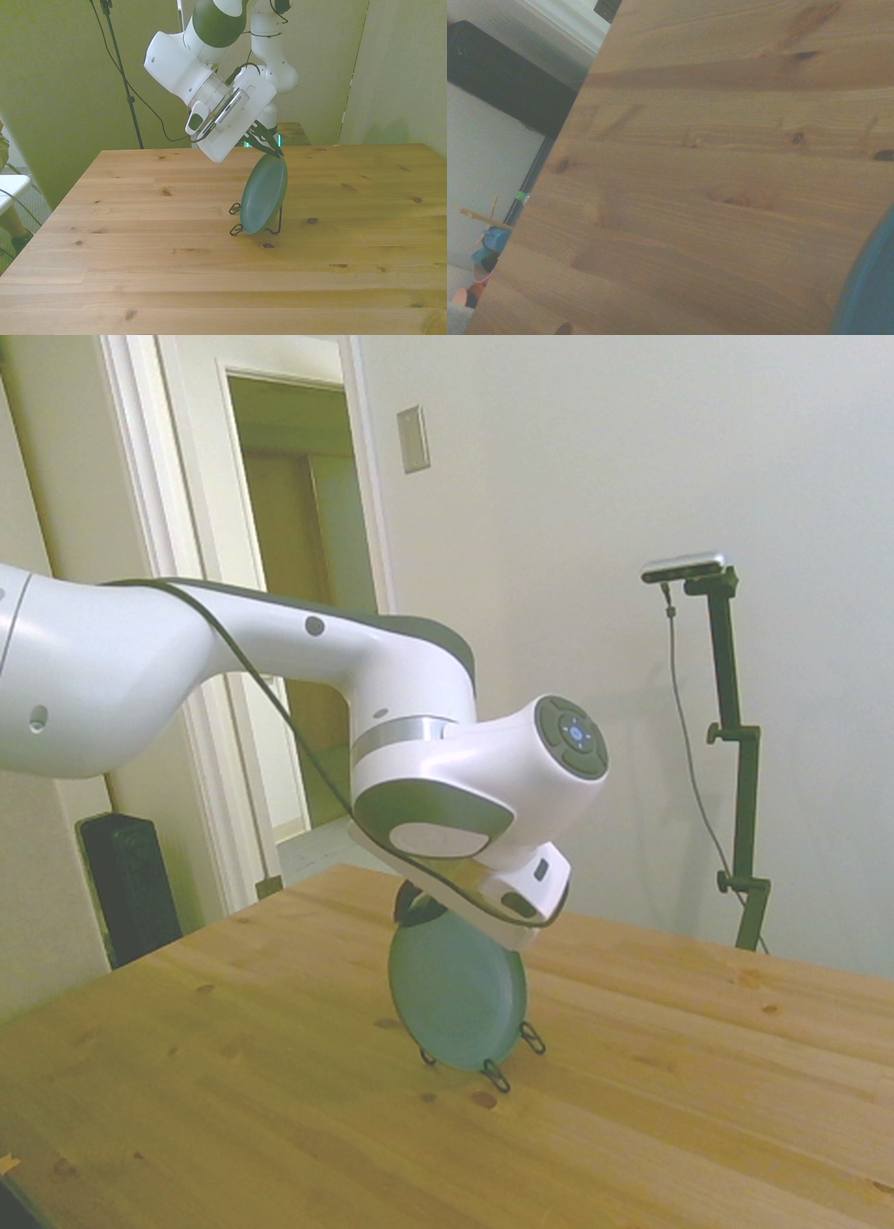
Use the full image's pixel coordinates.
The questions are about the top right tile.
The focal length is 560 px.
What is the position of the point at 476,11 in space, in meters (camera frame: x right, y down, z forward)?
(-0.705, -0.568, 2.132)

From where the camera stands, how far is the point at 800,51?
47.6cm

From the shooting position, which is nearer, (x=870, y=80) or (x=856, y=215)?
(x=856, y=215)

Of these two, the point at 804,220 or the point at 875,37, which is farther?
the point at 875,37

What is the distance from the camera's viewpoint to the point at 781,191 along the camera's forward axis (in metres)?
0.417

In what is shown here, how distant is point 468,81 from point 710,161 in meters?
1.817

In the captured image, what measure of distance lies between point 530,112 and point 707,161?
188.1 centimetres

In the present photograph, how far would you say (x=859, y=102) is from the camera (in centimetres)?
40.3

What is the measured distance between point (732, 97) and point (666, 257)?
15.6 centimetres

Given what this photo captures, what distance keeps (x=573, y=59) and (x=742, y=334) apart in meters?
1.979

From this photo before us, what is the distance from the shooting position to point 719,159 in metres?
0.485

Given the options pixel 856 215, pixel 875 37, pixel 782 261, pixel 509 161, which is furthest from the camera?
pixel 509 161

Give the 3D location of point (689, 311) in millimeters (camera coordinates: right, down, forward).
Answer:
(15, 110, 427)

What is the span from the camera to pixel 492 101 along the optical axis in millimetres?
2209

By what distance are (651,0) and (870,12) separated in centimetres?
35.2

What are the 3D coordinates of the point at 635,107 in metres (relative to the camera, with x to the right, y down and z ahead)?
(-0.039, -0.066, 0.631)

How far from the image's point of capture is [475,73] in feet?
6.887

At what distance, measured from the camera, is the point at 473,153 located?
248.4 cm

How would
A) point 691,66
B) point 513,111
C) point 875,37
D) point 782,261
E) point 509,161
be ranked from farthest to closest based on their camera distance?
1. point 509,161
2. point 513,111
3. point 691,66
4. point 875,37
5. point 782,261

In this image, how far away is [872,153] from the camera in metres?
0.374

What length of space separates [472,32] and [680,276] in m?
1.839

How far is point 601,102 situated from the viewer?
0.693m
